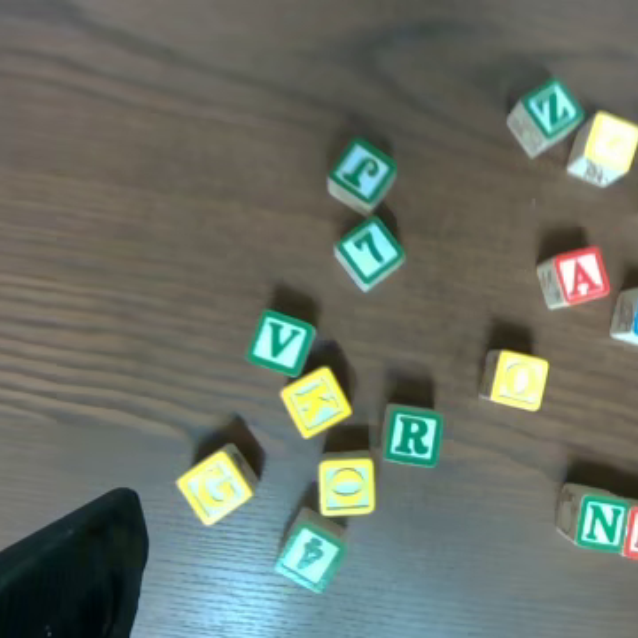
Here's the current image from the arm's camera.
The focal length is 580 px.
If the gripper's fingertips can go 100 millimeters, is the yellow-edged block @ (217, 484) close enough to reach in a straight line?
No
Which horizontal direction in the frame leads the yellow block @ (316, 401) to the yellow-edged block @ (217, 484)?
left
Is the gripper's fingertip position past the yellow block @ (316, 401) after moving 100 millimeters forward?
No
